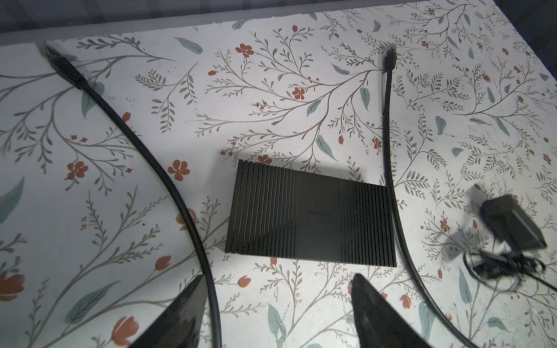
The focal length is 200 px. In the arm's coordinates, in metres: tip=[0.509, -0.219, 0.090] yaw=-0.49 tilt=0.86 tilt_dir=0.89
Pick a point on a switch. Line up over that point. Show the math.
Switch: pixel (310, 211)
Spot straight below the gripper: (257, 274)
Offset right in the image ≈ 0.038 m
Offset up in the image ≈ 0.044 m
Image right, in the arm's axes = (cos(yaw), sin(yaw)) = (cos(-0.49), sin(-0.49)) = (0.882, -0.471)
Image up, in the arm's axes = (-sin(yaw), cos(yaw)) = (0.471, 0.882)
Move = offset right * image right + offset up * image up = 0.038 * (0.882, -0.471) + 0.044 * (0.471, 0.882) = (0.054, 0.021) m
New position = tip + move = (0.509, -0.219) + (0.054, 0.021) = (0.563, -0.198) m
Length of the move = sqrt(0.054^2 + 0.021^2) = 0.058 m
Lined up already (within 0.02 m)? 0.058 >= 0.02, so no
